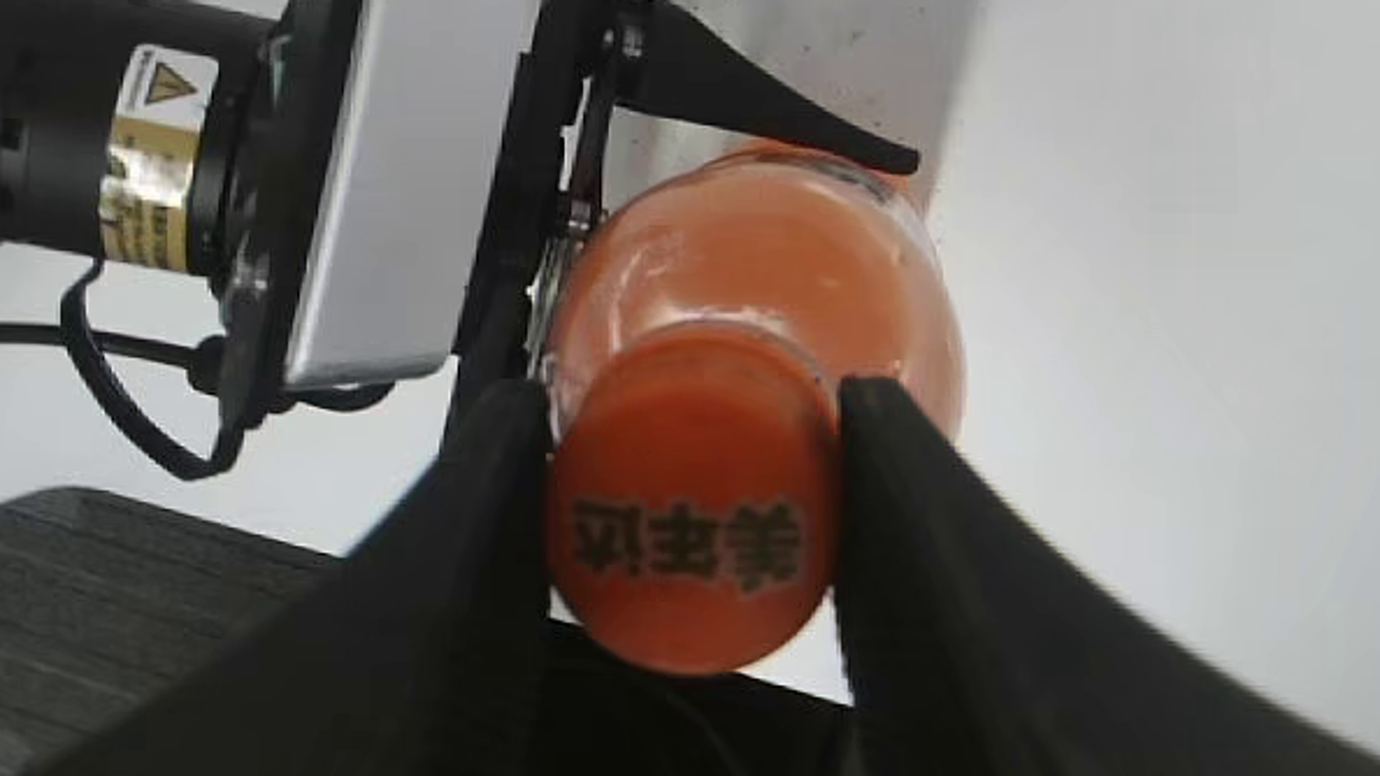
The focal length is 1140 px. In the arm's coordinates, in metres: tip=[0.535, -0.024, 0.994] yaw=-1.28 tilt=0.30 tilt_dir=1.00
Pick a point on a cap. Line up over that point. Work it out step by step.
Cap: at (693, 535)
Where the gripper would land: (699, 464)
Gap right in the picture ≈ 0.000 m
Gap up in the picture ≈ -0.007 m
Picture right, in the arm's axes = (cos(yaw), sin(yaw)) = (cos(-1.28), sin(-1.28)) = (0.287, -0.958)
Picture up, in the arm's axes = (-sin(yaw), cos(yaw)) = (0.958, 0.287)
Move = gap right * picture right + gap up * picture up = 0.000 * (0.287, -0.958) + (-0.007) * (0.958, 0.287) = (-0.007, -0.002) m
Goal = tip + move = (0.535, -0.024) + (-0.007, -0.002) = (0.528, -0.026) m
Length of the move = sqrt((-0.007)^2 + (-0.002)^2) = 0.007 m
Lined up before the move (within 0.02 m)? 0.007 < 0.02, so yes
